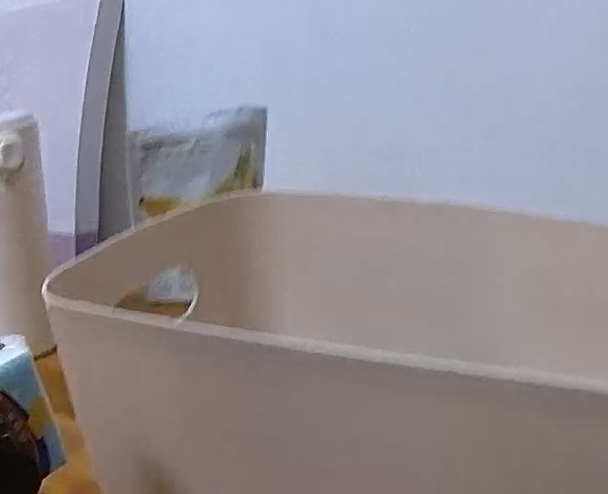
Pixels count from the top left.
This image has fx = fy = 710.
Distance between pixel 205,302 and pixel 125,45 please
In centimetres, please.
Somewhere around 55.0 cm.
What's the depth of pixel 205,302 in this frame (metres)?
Roughly 0.429 m from the viewpoint.
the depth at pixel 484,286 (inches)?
I'd estimate 15.8 in.
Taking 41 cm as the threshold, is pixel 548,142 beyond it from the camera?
yes
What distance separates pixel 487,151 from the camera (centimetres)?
About 69.6 cm.
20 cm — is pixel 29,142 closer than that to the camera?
no
